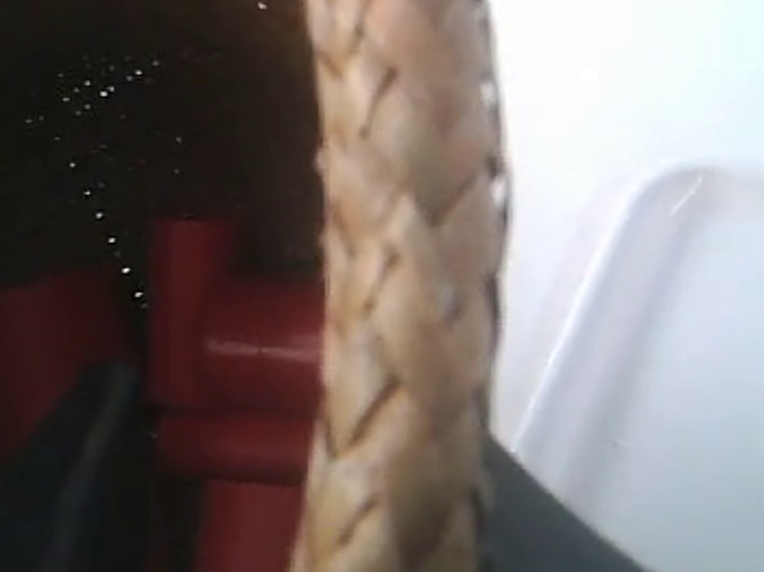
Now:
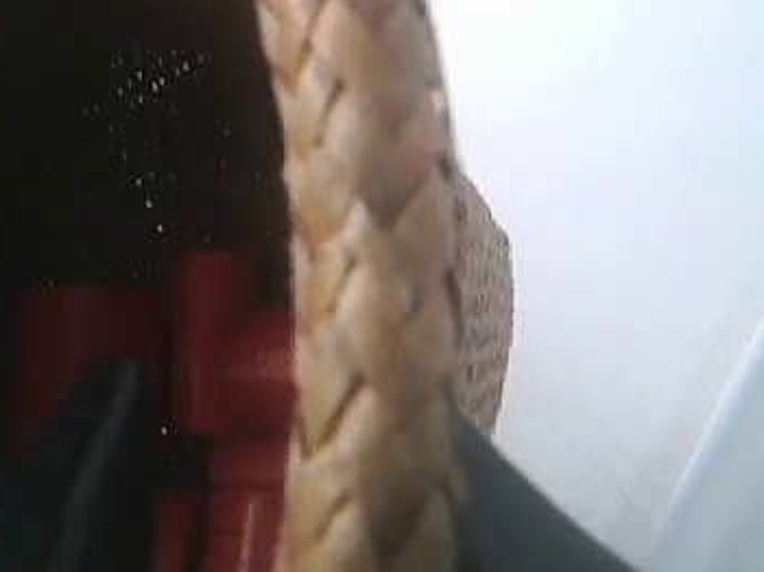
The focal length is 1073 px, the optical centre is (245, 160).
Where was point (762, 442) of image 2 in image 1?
[624, 315]
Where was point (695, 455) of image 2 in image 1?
[562, 335]
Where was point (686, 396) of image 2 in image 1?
[553, 281]
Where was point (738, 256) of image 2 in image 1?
[598, 140]
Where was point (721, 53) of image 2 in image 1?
out of view
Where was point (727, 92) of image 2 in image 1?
out of view
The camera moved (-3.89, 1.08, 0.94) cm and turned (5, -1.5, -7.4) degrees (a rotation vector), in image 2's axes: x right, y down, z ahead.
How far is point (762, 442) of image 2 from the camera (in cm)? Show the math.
In image 1: (624, 315)
Lens distortion: small
With the camera's turn undone = (624, 315) rotated by (-5, 1.5, 7.4) degrees = (633, 465)
Parallax in x = 633 - 762 = -129 px
Pixels from centre = 633 - 245 = 388 px
Depth = (focal length * move right - pixels from centre * move ahead) / parallax = (1073 * (-3.89) - 388 * 0.94) / (-129) = (-4173.97 - 364.72) / (-129) = -4538.69 / (-129) = 35.2 cm
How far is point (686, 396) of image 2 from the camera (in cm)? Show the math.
In image 1: (553, 281)
Lens distortion: small
With the camera's turn undone = (553, 281) rotated by (-5, 1.5, 7.4) degrees = (564, 420)
Parallax in x = 564 - 686 = -122 px
Pixels from centre = 564 - 245 = 319 px
Depth = (focal length * move right - pixels from centre * move ahead) / parallax = (1073 * (-3.89) - 319 * 0.94) / (-122) = (-4173.97 - 299.86) / (-122) = -4473.83 / (-122) = 36.7 cm
